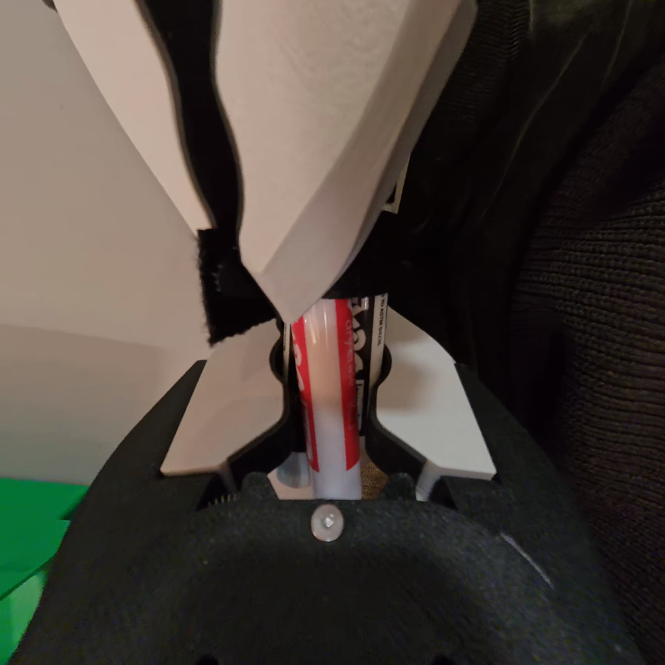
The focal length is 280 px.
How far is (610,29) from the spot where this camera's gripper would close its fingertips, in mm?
248

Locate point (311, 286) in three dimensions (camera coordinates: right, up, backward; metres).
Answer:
(-0.004, 0.009, -0.054)

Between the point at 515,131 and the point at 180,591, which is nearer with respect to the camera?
the point at 180,591

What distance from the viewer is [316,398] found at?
80 mm

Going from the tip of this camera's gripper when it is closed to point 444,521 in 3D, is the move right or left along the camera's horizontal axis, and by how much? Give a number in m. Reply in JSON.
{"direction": "right", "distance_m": 0.022}

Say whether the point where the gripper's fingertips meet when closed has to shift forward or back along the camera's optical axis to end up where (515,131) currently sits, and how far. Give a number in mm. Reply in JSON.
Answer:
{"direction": "forward", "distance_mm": 35}

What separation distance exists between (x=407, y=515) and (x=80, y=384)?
0.582 feet

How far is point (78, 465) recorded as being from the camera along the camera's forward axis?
0.16m

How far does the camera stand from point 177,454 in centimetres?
6.5

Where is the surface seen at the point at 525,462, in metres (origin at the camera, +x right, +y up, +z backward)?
(0.044, -0.030, -0.064)

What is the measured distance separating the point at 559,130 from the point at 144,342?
0.909ft

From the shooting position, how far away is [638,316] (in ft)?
0.42

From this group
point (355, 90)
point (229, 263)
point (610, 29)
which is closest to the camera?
point (355, 90)

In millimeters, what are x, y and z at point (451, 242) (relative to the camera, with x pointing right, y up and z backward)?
(90, 68, -210)

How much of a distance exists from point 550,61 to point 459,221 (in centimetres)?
10.2

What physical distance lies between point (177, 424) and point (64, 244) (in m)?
0.13

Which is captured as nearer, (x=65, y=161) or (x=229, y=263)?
(x=229, y=263)

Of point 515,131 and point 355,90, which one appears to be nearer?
point 355,90

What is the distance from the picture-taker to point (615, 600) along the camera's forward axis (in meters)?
0.15

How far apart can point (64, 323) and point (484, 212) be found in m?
0.26

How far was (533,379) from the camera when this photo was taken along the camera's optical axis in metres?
0.17

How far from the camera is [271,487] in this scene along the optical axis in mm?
58

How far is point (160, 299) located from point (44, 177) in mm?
72

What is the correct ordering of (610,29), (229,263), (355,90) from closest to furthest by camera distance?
1. (355,90)
2. (229,263)
3. (610,29)

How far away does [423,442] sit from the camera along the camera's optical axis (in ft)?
0.22

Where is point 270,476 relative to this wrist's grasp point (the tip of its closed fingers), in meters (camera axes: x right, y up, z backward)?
(-0.035, -0.094, -0.021)

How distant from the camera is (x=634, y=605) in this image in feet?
0.46
